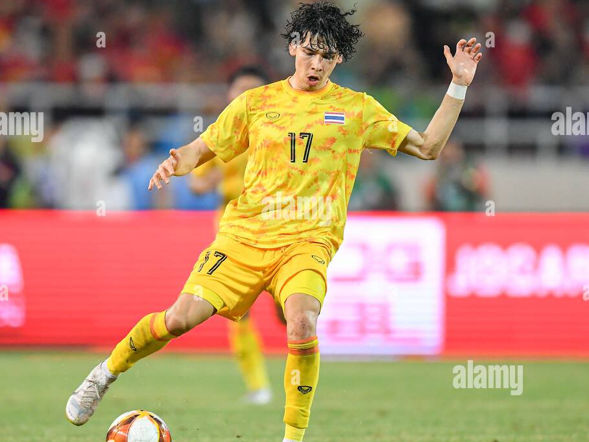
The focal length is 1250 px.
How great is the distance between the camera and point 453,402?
428 inches

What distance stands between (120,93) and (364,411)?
9342mm

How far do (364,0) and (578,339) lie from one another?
8.92m

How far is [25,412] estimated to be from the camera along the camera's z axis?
986 cm

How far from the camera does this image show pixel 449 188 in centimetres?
1622

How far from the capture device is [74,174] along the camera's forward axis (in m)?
17.6

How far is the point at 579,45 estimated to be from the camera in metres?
20.1

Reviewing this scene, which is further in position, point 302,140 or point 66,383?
point 66,383

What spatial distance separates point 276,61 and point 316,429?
11.3 metres

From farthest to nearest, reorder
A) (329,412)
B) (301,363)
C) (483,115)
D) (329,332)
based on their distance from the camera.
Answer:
(483,115) > (329,332) > (329,412) > (301,363)

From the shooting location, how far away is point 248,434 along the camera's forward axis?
8.68 m

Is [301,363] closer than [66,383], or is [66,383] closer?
[301,363]

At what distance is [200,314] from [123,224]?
781 centimetres

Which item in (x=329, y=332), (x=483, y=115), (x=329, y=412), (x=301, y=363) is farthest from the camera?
(x=483, y=115)

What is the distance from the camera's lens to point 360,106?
7186 millimetres

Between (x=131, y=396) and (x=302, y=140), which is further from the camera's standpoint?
(x=131, y=396)

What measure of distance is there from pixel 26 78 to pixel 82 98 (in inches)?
54.0

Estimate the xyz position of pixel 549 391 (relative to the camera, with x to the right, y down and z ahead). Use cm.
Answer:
(234, 156, 1145)

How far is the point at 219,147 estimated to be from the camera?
23.6 ft

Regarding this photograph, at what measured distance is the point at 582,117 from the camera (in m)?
18.6

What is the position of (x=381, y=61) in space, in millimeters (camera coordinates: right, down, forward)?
(1378, -2510, 19834)

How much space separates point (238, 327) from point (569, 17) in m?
11.7

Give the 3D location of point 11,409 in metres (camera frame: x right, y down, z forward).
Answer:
(-2.27, 1.51, 10.01)
